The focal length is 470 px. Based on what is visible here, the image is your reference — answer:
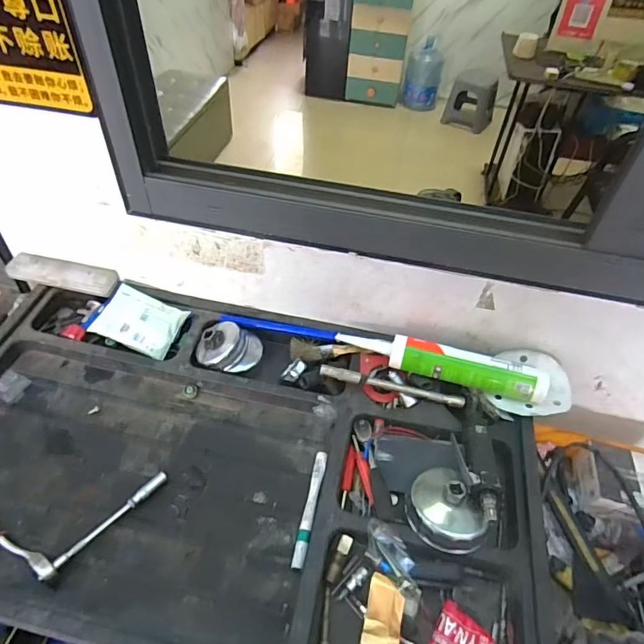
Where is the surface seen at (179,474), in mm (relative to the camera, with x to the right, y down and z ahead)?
(-182, 195, 602)

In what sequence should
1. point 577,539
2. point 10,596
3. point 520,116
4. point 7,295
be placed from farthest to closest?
point 520,116 > point 7,295 > point 577,539 > point 10,596

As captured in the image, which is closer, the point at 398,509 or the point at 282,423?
the point at 398,509

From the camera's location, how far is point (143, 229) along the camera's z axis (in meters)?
0.683

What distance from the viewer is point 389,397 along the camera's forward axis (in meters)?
0.669

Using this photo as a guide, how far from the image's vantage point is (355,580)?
51.5 centimetres

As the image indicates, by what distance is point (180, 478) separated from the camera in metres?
0.599

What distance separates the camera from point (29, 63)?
539mm

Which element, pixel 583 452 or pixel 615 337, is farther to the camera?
pixel 583 452

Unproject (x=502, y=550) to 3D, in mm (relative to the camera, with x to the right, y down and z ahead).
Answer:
(203, 257, 530)

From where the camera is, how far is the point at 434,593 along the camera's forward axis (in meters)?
0.524

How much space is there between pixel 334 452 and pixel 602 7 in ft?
7.829

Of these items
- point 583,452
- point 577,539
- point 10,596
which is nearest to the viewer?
point 10,596

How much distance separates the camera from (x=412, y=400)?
655mm

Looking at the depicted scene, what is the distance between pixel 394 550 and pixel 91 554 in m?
0.336

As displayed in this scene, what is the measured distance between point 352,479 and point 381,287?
258mm

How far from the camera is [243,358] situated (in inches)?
27.63

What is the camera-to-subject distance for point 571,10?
81.87 inches

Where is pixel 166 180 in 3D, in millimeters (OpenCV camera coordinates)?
(-205, -187, 623)

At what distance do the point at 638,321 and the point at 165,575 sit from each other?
0.649m

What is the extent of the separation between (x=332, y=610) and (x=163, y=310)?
0.472m

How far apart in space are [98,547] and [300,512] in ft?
0.754

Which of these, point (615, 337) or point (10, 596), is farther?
point (615, 337)
